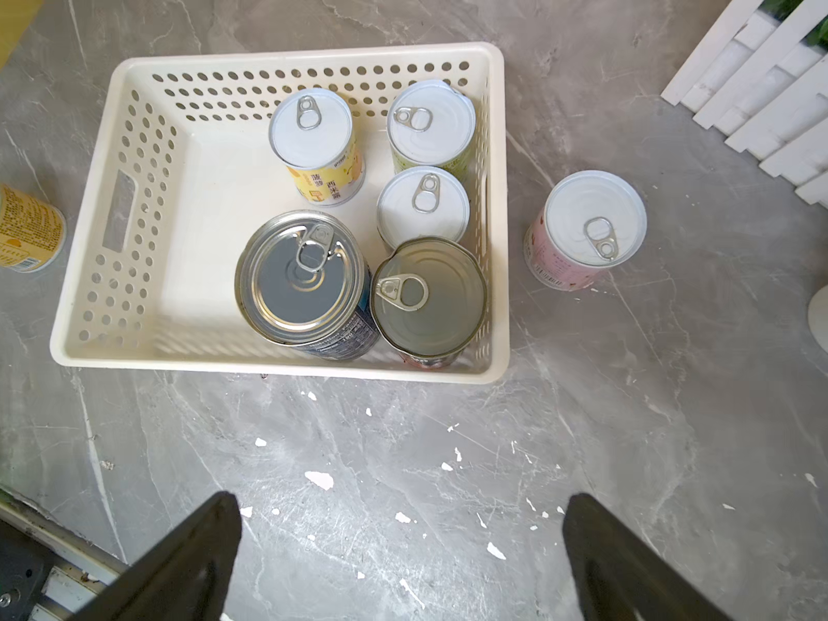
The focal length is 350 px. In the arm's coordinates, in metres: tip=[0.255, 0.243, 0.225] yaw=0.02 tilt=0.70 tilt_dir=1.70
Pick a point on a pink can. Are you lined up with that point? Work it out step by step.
Pink can: pixel (585, 230)
Spot straight below the gripper: (416, 435)
Gap right in the image: about 0.132 m
Gap up in the image: about 0.147 m
Image right, in the arm's axes = (cos(yaw), sin(yaw)) = (cos(0.02), sin(0.02)) = (1.000, 0.020)
Image up, in the arm's axes = (-sin(yaw), cos(yaw)) = (-0.020, 1.000)
Move = gap right * image right + gap up * image up = 0.132 * (1.000, 0.020) + 0.147 * (-0.020, 1.000) = (0.129, 0.150) m
Goal = tip + move = (0.255, 0.243) + (0.129, 0.150) = (0.384, 0.393) m
Distance to move = sqrt(0.129^2 + 0.150^2) = 0.198 m
Lined up (within 0.02 m)? 0.198 >= 0.02, so no
